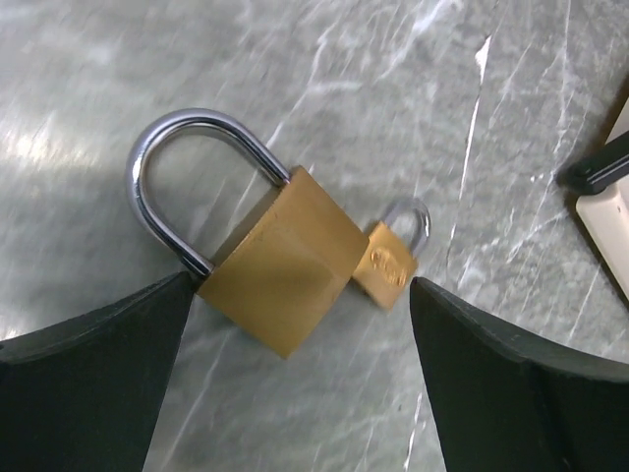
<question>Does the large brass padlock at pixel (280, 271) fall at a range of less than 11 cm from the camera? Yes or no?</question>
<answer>no</answer>
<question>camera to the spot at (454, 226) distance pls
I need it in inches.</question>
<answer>9.0 in</answer>
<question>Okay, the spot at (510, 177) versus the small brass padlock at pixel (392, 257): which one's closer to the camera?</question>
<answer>the small brass padlock at pixel (392, 257)</answer>
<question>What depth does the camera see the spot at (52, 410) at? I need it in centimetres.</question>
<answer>7.3 cm</answer>
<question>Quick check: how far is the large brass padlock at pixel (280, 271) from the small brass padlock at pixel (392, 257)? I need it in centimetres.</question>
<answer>6.7 cm</answer>
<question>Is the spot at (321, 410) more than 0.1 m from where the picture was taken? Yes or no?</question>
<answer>yes</answer>
